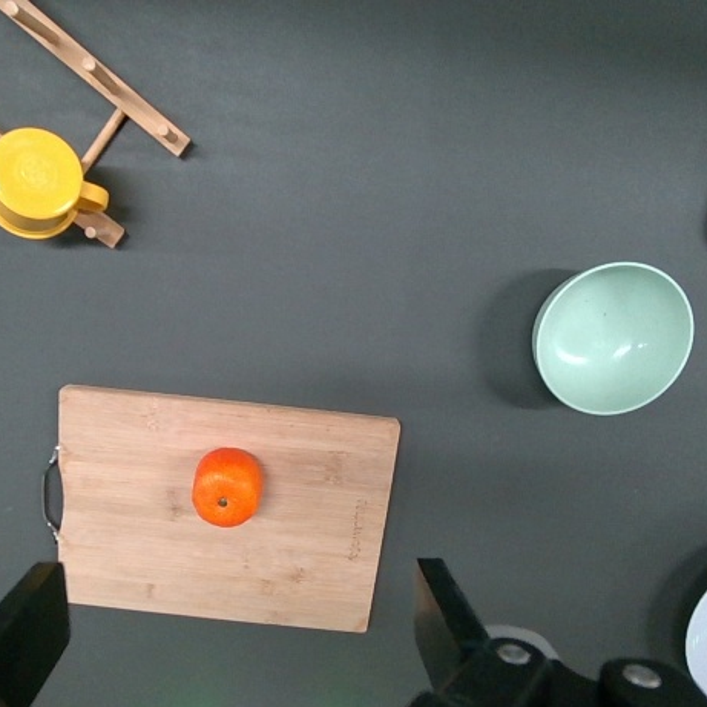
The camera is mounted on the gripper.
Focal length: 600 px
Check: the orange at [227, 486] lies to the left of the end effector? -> Yep
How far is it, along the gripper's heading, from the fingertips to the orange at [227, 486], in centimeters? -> 36.4
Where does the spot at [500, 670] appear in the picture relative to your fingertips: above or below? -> Below
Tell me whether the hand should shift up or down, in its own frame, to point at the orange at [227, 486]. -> down
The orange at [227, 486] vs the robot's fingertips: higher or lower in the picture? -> Higher
